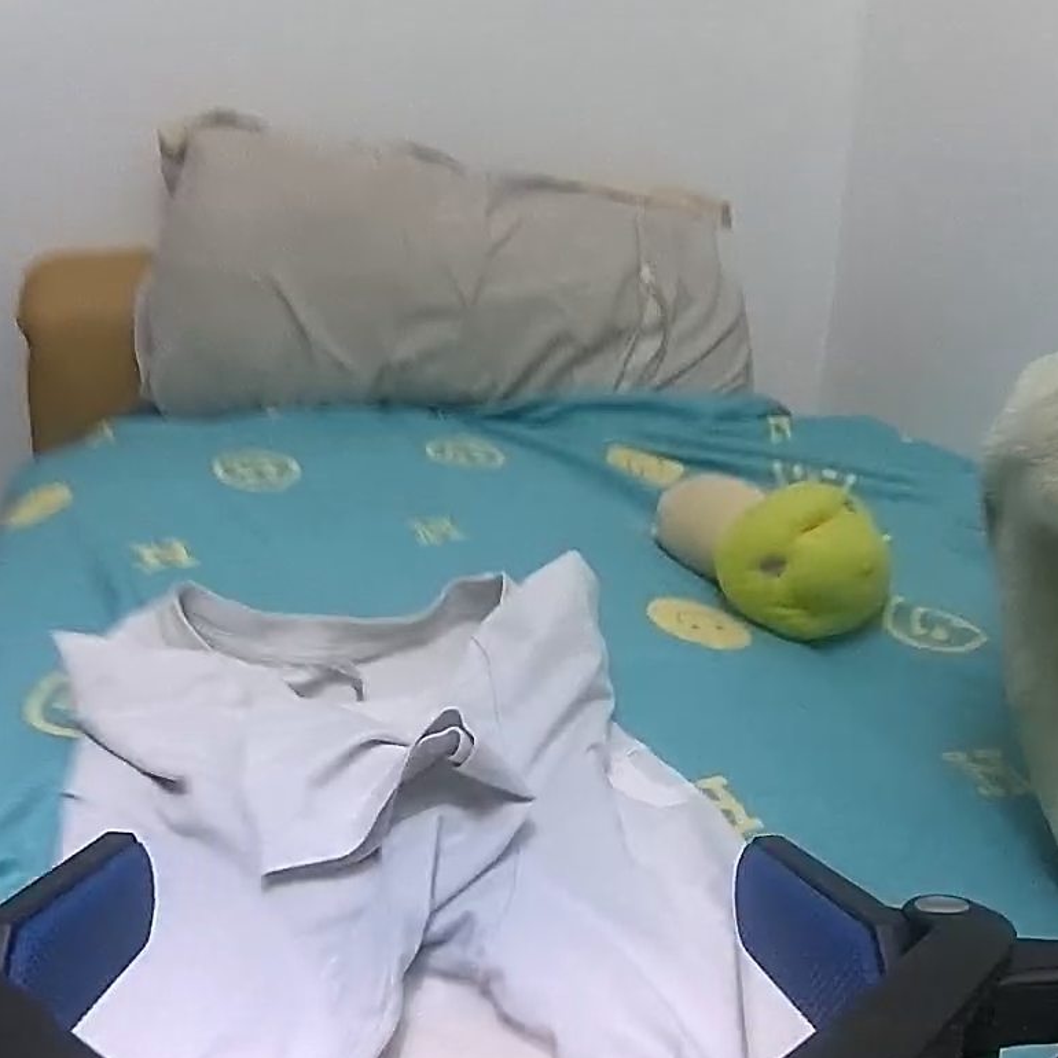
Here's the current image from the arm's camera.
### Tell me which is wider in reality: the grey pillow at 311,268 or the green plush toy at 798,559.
grey pillow

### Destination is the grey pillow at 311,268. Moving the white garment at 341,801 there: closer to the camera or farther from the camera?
farther

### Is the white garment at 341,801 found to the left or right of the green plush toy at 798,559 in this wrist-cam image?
left

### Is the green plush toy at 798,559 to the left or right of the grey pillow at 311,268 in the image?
right

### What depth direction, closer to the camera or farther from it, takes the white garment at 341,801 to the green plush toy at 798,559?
farther

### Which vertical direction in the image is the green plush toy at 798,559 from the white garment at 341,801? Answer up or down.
up

